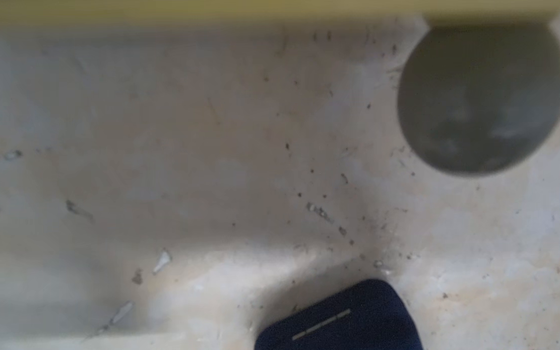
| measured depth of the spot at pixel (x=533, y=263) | 121 millimetres |
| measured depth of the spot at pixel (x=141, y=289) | 103 millimetres |
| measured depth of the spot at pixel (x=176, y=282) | 104 millimetres |
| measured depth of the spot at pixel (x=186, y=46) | 84 millimetres |
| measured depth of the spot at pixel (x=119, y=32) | 82 millimetres |
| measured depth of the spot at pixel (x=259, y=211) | 100 millimetres |
